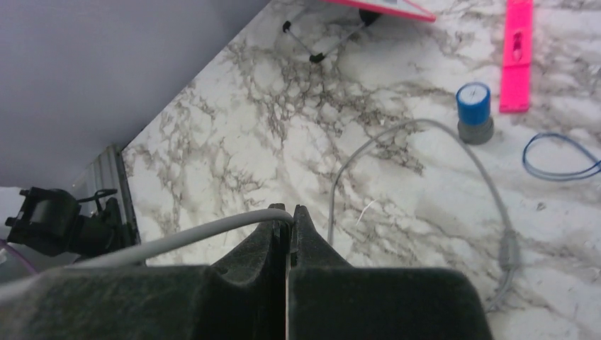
Tell me by how much the spot at (81,33) is farther from the camera than the spot at (428,185). Give it in cm. Use a full sentence.
From the viewpoint, the spot at (81,33) is farther than the spot at (428,185) by approximately 27.2 centimeters.
